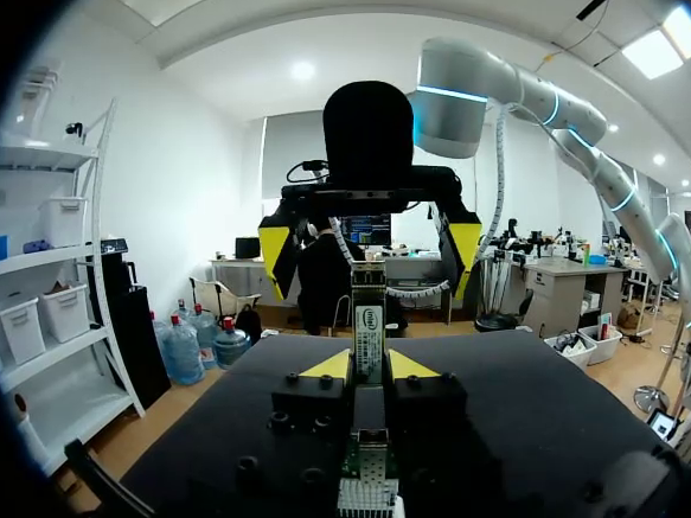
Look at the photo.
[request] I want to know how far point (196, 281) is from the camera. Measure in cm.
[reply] 188.6 cm
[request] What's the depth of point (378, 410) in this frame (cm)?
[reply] 31.3 cm
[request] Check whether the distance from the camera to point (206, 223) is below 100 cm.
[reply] No
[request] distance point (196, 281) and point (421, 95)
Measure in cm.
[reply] 218.4 cm
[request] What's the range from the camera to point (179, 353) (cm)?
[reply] 133.3 cm
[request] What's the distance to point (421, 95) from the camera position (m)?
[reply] 0.252 m
